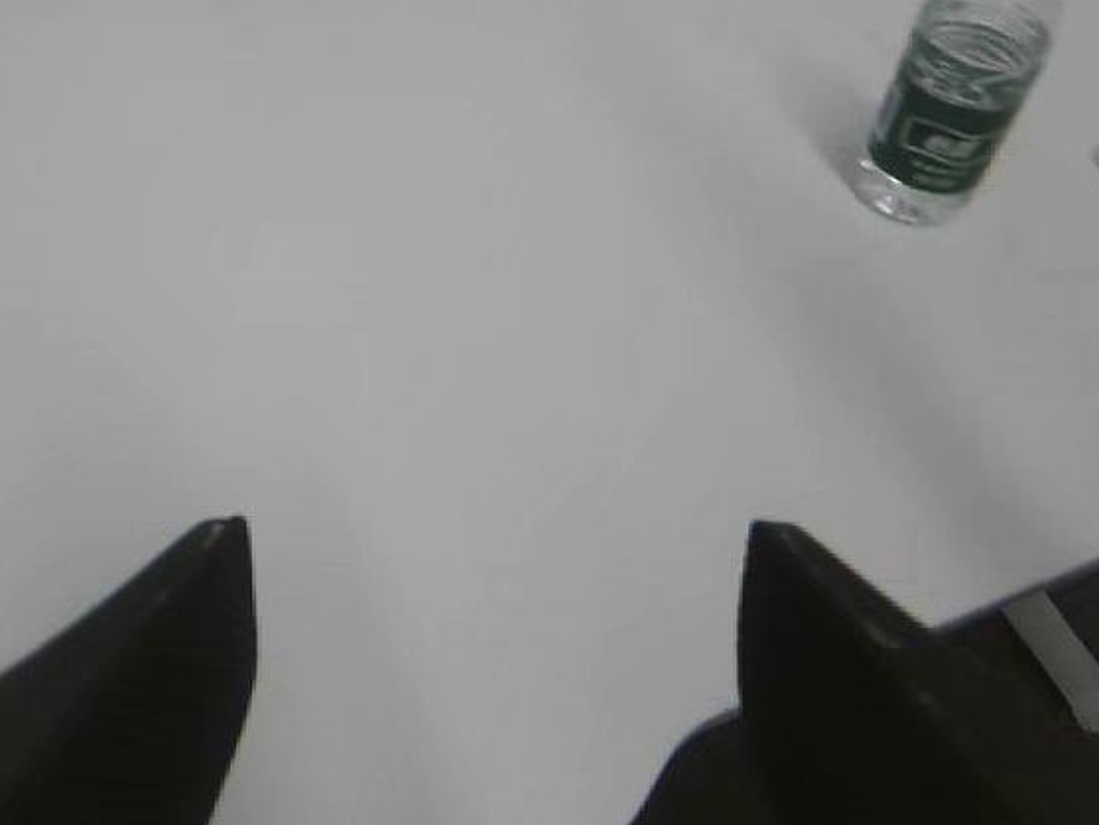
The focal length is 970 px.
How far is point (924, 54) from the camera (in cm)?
45.9
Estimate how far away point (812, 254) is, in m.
0.496
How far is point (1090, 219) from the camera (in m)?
0.518
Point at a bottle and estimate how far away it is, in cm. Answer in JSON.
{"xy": [954, 79], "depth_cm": 45.2}
